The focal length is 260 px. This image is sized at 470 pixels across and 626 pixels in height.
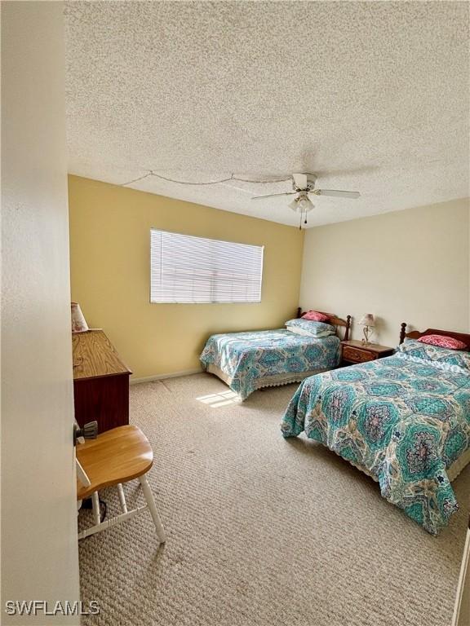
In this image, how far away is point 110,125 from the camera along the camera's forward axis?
72.9 inches

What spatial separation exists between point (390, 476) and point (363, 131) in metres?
2.24

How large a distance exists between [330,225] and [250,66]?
3.38 m

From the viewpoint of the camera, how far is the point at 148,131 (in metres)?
1.91

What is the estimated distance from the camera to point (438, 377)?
241 cm

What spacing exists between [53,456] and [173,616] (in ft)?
3.76

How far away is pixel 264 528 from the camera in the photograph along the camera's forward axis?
1.52 meters

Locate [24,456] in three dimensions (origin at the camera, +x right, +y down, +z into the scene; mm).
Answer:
(-267, 183, 336)

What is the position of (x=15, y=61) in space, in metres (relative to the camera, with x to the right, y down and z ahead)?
(-0.27, -0.31, 0.33)

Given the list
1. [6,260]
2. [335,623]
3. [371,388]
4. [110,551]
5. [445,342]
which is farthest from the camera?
[445,342]

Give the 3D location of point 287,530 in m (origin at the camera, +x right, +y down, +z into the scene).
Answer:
(0.30, 1.25, 1.52)

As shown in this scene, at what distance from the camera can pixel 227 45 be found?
1204 mm

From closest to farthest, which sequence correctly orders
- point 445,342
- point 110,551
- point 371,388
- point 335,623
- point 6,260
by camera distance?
point 6,260 < point 335,623 < point 110,551 < point 371,388 < point 445,342

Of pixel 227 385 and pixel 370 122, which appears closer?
pixel 370 122

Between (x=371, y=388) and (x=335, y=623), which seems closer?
(x=335, y=623)

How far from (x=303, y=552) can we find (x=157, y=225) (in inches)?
133

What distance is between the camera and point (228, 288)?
4113 mm

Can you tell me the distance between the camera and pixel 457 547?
145 centimetres

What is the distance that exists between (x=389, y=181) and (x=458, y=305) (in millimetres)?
1654

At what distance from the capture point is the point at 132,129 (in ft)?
6.20

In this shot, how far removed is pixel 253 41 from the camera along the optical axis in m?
1.18

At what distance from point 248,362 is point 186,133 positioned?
2.31m

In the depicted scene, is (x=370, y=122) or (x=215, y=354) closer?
(x=370, y=122)
